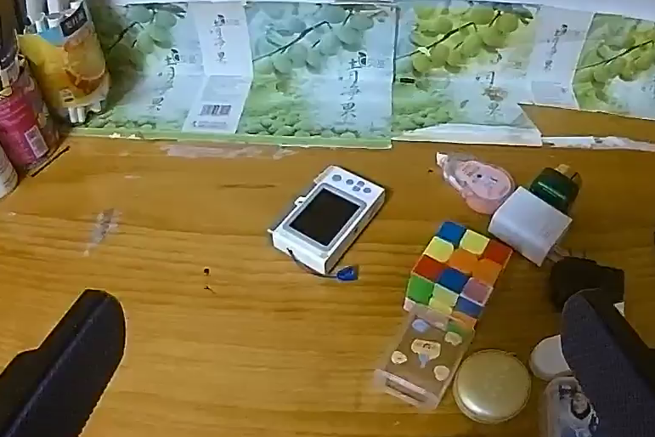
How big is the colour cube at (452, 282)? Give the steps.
Physical size: about 6.6 cm
Edges: (434, 318), (477, 233)
Apparent size = sqrt((477 - 434)^2 + (318 - 233)^2) = 95 px
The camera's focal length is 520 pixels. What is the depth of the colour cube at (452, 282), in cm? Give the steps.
Distance from the camera = focal length * physical size / apparent size = 520 * 6.6 / 95 = 36.1 cm
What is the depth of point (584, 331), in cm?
9.2
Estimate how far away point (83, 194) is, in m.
0.46
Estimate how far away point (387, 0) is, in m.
0.51
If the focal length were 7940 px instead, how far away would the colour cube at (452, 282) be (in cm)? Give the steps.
Distance from the camera = focal length * physical size / apparent size = 7940 * 6.6 / 95 = 551.6 cm
